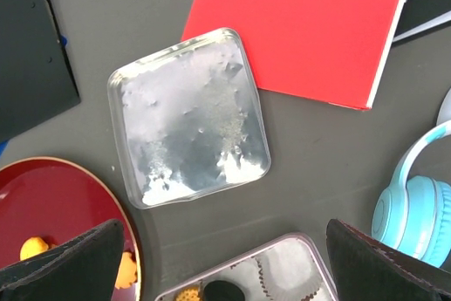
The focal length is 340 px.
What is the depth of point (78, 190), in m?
0.454
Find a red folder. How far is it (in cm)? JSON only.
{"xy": [315, 28], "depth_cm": 36.6}
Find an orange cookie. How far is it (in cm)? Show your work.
Pixel: (126, 277)
Endpoints: (124, 288), (132, 256)
Span in pixels = √((132 − 124)² + (288 − 256)²) = 33 px
Physical span ≈ 4.0 cm
Distance from the camera = focal length × physical span / span in pixels = 340 × 4.0 / 33 = 41.2 cm
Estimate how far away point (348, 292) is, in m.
0.123
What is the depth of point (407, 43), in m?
0.365
